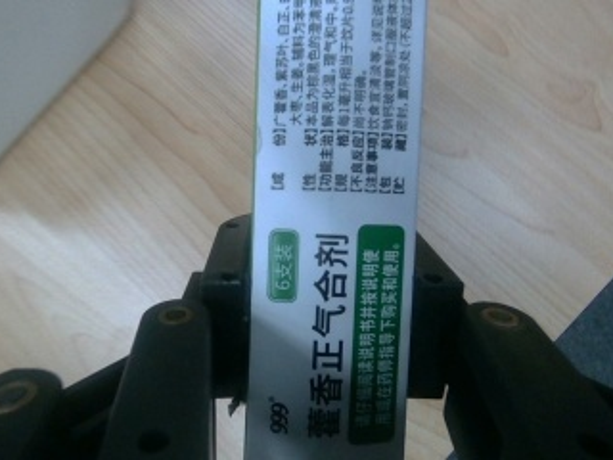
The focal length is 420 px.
Looking at this photo, what's the depth of the carton seen at x=336, y=190?
(1) 1.5 inches (2) 2.9 inches
=> 2
Answer this for the image: the point at x=564, y=227 closer to the camera than the point at x=230, y=342?
(1) No (2) Yes
=> 1
From the camera's point of view, which is nearer: the point at x=4, y=273 or the point at x=320, y=296?
(1) the point at x=4, y=273 (2) the point at x=320, y=296
=> 2
Camera distance of the point at x=512, y=278?
(1) 44.9 inches (2) 9.6 inches (3) 26.8 inches (4) 16.0 inches
=> 2
Estimate the distance between the camera and the point at x=529, y=163.
(1) 3.1 inches (2) 5.5 inches (3) 9.6 inches
=> 3
